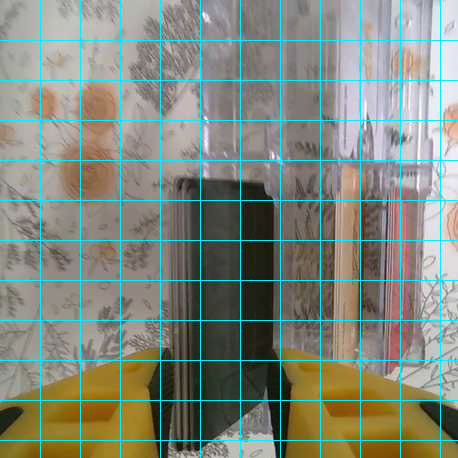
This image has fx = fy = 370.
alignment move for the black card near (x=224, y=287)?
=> 2 mm right / 0 mm up
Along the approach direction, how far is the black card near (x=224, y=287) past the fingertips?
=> 34 mm
